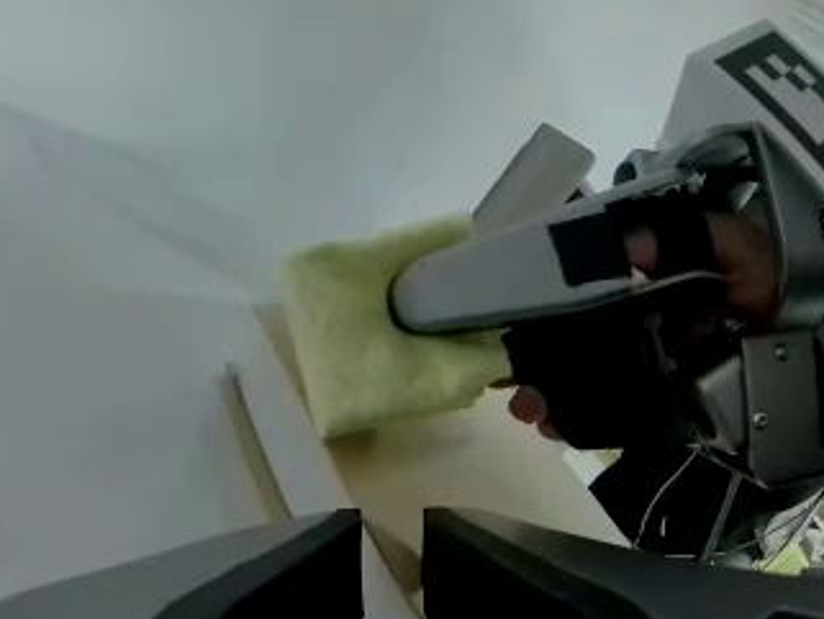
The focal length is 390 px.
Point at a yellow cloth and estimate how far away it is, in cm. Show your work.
Location: (368, 371)
Edges: (373, 237), (413, 415)
Apparent size = √((413 - 373)² + (415 - 237)²) = 182 px
Physical size ≈ 6.6 cm
Depth = focal length · physical size / apparent size = 390 · 6.6 / 182 = 14.1 cm
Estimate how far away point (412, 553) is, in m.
0.110
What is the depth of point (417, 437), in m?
0.140
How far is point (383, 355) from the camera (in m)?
0.136
